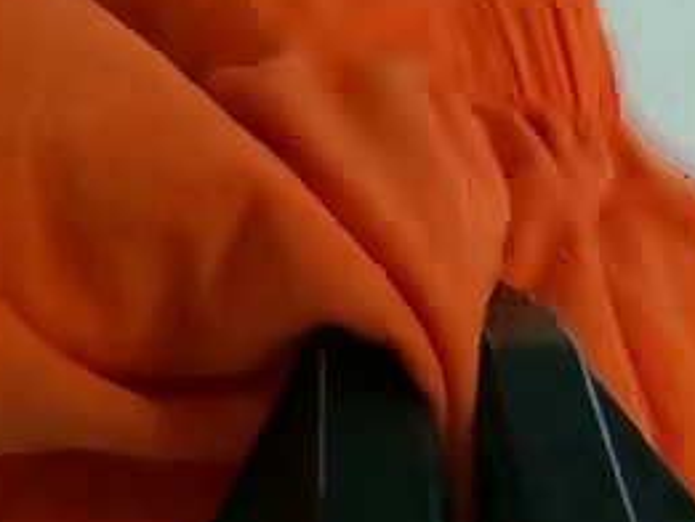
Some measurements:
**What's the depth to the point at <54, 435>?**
0.084 m.

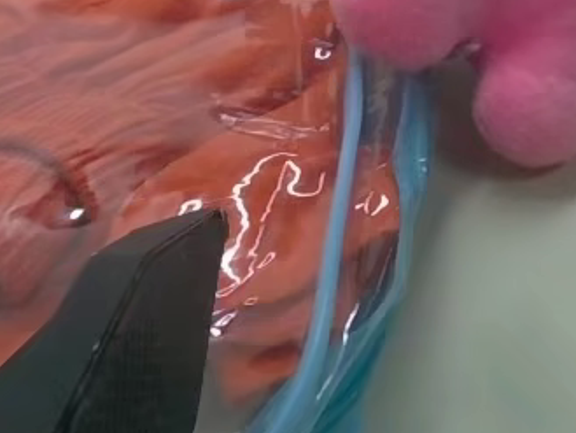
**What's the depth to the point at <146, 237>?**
0.086 m.

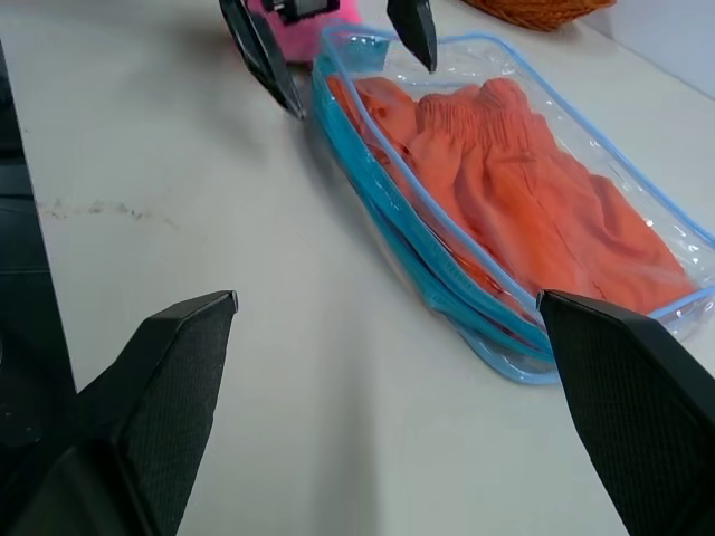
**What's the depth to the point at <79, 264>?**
0.172 m.

